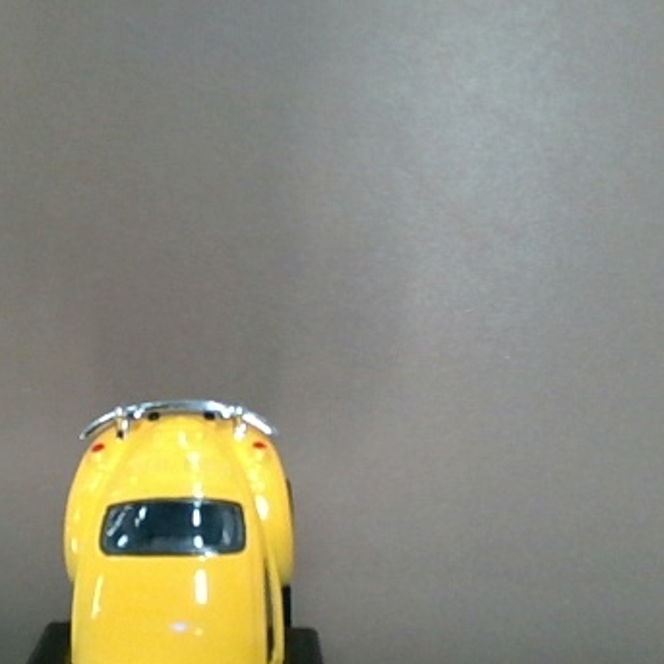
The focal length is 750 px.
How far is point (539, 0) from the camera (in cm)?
20.8
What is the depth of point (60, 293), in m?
0.219
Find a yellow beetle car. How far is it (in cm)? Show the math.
Position in the image: (181, 544)
Opposite edges: (72, 630), (283, 630)
Apparent size = 283 - 72 = 211 px
True size ≈ 3.7 cm
Distance from the camera = focal length * true size / apparent size = 750 * 3.7 / 211 = 13.2 cm
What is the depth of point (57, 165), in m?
0.219
